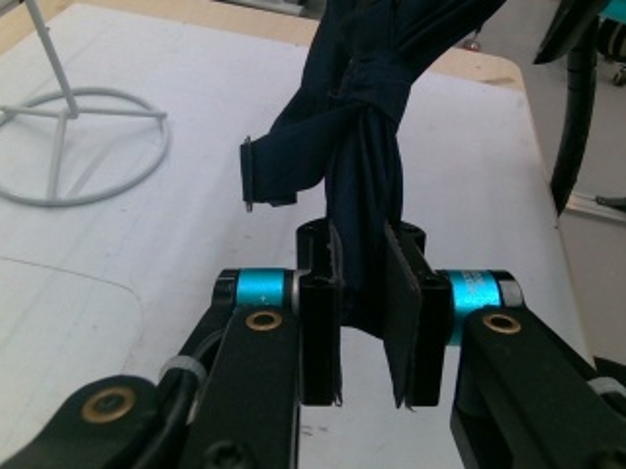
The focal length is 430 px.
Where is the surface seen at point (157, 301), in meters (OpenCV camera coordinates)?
(-0.093, 0.040, 0.252)

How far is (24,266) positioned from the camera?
0.26 m

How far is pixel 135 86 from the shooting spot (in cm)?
38.1

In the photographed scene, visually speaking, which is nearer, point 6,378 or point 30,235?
point 6,378

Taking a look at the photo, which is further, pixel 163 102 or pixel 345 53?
pixel 163 102

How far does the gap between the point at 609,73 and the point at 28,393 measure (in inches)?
85.35

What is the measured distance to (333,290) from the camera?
7.8 centimetres

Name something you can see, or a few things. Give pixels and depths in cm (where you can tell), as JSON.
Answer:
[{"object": "twisted cloth", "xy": [360, 184], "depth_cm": 9.3}, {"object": "white wire stand", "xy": [71, 141]}]

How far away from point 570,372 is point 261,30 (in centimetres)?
50.7

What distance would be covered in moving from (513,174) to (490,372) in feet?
1.13

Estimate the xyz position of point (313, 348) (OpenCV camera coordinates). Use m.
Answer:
(0.000, 0.022, 0.082)

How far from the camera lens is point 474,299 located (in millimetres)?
70

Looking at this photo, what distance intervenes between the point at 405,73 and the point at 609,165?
155.5 cm

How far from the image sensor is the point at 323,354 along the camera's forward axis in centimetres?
8.2

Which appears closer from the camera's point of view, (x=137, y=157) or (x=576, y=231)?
(x=137, y=157)

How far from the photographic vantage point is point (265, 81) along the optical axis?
409 millimetres

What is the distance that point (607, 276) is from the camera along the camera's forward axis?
1.07 metres

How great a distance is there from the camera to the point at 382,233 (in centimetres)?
9.2
